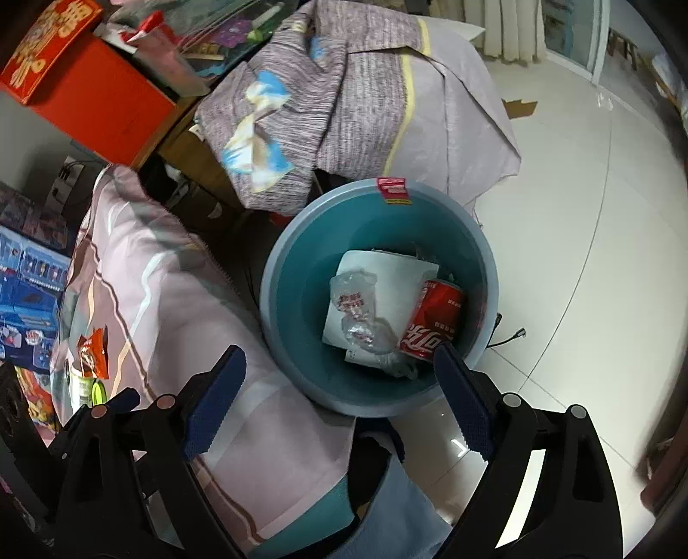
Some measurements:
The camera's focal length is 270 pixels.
> Find a red soda can. Give the pixel, then the depth in m. Not visible? Then just say "N/A".
(434, 318), 0.286 m
> Give a pixel on the teal bin, and its distance along the optical axis in m. Not visible? Then just say "N/A".
(275, 267), 0.283 m
> Tell me the distance from the camera to the white paper near (387, 275). Use m. Number only. Not visible? Then just say "N/A".
0.347
> Could you estimate how far the striped grey cloth near (344, 94) is from the camera, in m? Number only. Not visible? Then just say "N/A".
0.266
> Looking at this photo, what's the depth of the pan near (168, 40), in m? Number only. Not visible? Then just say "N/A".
N/A
> Work out whether the surface at (235, 112) or the surface at (204, 77) is the more distant one.
surface at (204, 77)
